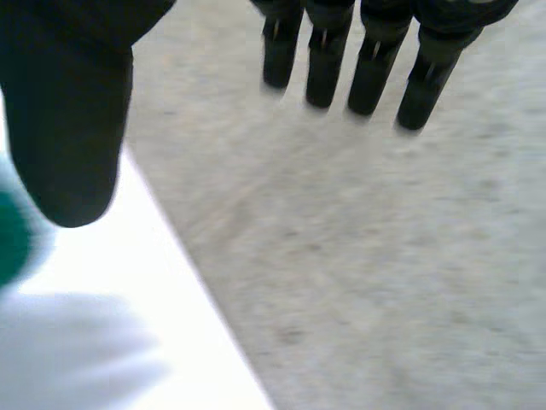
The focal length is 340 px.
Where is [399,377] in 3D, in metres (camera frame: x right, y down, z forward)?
(0.158, 0.214, 0.405)

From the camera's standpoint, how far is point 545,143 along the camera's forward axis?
39.7 centimetres

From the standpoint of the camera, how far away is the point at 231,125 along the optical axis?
1.788 feet

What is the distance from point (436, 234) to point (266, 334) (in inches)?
10.21

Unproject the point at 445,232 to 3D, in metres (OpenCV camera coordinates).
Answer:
(0.219, 0.038, 0.416)

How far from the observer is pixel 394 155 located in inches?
17.85

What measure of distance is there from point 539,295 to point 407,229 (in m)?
0.156

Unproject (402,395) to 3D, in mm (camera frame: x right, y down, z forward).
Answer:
(159, 232, 401)

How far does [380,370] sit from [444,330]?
9.1cm

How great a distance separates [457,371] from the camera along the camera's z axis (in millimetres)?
388

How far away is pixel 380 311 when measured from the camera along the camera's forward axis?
0.425 meters

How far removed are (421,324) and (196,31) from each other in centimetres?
59.7

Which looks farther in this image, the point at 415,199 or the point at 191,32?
the point at 191,32

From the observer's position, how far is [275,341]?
1.497ft

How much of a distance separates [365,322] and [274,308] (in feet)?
0.401

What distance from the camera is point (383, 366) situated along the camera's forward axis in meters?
0.413

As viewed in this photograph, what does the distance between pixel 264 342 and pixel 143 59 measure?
552 millimetres

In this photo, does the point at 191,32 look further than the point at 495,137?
Yes

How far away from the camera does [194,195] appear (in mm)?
539

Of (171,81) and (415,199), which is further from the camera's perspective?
(171,81)

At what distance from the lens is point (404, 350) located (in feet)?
1.342
